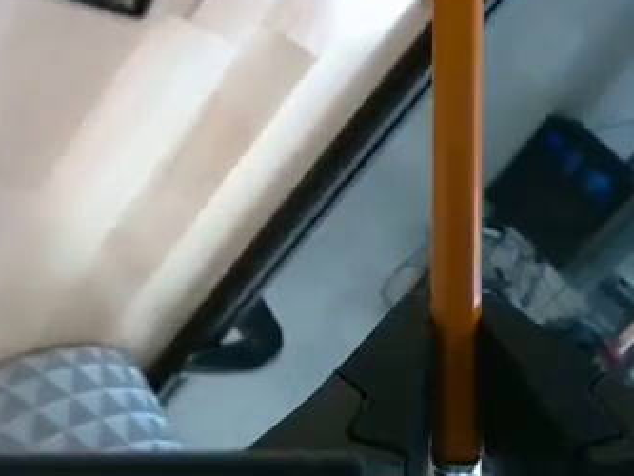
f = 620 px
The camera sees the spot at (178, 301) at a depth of 40 cm.
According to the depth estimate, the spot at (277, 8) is 28 cm from the camera.
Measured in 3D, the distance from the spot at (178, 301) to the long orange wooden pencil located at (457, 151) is 34 cm.
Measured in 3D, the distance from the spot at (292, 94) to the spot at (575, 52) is 231 cm.
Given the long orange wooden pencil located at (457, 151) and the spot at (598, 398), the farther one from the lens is the long orange wooden pencil located at (457, 151).
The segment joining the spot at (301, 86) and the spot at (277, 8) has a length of 5 cm.
